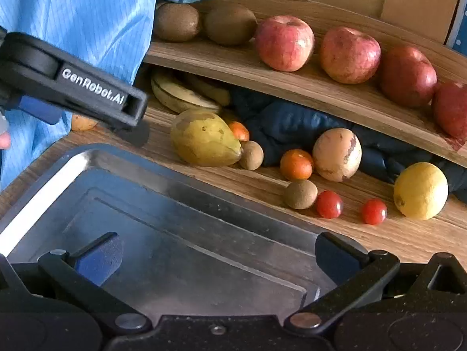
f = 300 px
Which is the smaller object in reality, the tan round fruit at 337,154 or the small brown kiwi at 300,194?
the small brown kiwi

Quick check: is the yellow-green mango at 205,138 narrow enough for fingers that open to 8 centimeters?
yes

Across the image, toward the metal tray at 175,179, which way does the small brown kiwi at 300,194 need to go? Left or right?
left

In the photo, is the lemon at 420,190 right or left of the yellow-green mango at 205,138?
right

camera fixed. does the tan round fruit at 337,154 move left or right to get centred horizontally?
left

Relative to the small brown kiwi at 300,194, is the yellow-green mango at 205,138 up or down in the image?
up

